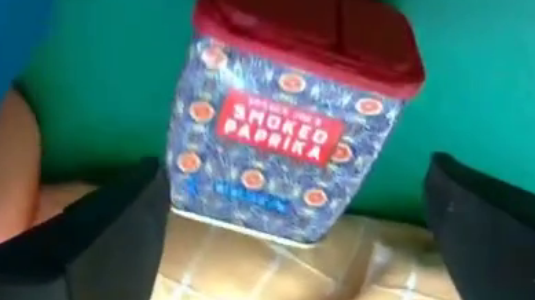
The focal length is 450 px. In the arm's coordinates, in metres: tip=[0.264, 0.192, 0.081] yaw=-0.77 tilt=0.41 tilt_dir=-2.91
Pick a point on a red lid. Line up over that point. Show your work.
Red lid: at (285, 14)
Going straight down, the gripper lands at: (305, 132)
Gap right in the image ≈ -0.010 m
Gap up in the image ≈ 0.025 m
Image right, in the arm's axes = (cos(yaw), sin(yaw)) = (cos(-0.77), sin(-0.77)) = (0.718, -0.696)
Image up, in the arm's axes = (-sin(yaw), cos(yaw)) = (0.696, 0.718)
Move = gap right × image right + gap up × image up = -0.010 × (0.718, -0.696) + 0.025 × (0.696, 0.718) = (0.010, 0.025) m
Target = tip + move = (0.264, 0.192) + (0.010, 0.025) = (0.274, 0.217) m
Length of the move = √(0.010² + 0.025²) = 0.027 m
Lined up to begin with (within 0.02 m)? 0.027 ≥ 0.02, so no
